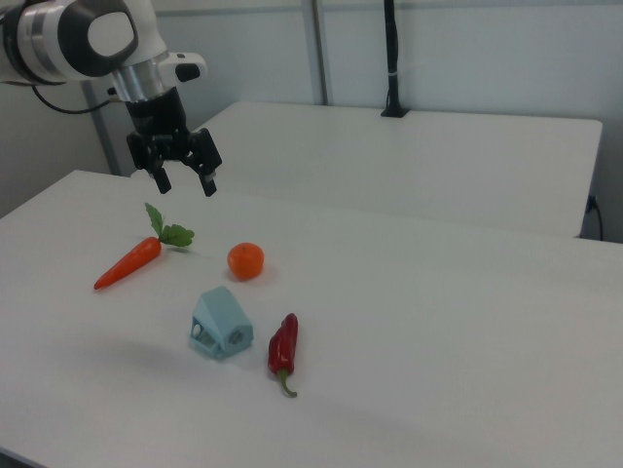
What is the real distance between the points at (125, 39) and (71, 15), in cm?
6.9
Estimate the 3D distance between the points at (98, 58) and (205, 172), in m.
0.23
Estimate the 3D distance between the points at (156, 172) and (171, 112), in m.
0.13
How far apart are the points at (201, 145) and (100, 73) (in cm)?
17.4
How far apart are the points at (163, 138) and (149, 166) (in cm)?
6.7
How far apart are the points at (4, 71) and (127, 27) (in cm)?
16.1
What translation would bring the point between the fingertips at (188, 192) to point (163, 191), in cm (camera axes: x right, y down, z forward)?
-4.3, -0.2, 1.2
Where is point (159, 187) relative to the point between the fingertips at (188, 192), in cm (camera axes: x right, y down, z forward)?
-4.8, -0.8, 0.9
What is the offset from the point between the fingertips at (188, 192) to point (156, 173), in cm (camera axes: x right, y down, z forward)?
-5.0, -3.0, -0.2
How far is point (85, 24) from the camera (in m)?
0.68
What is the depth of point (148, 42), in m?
0.78
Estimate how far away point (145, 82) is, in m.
0.80
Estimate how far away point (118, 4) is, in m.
0.72
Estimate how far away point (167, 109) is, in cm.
83.0
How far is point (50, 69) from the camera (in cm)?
71.1
